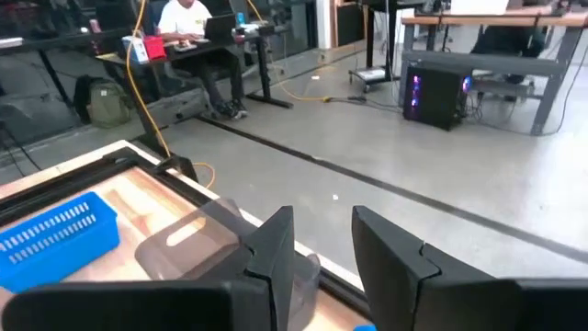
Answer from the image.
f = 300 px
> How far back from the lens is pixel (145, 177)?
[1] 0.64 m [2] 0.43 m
[1] 0.64 m
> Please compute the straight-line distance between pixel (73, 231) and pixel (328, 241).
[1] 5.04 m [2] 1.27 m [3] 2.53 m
[2] 1.27 m
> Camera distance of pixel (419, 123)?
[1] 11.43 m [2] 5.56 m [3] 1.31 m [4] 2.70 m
[4] 2.70 m
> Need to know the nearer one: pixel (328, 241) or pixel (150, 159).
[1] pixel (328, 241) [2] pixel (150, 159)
[2] pixel (150, 159)
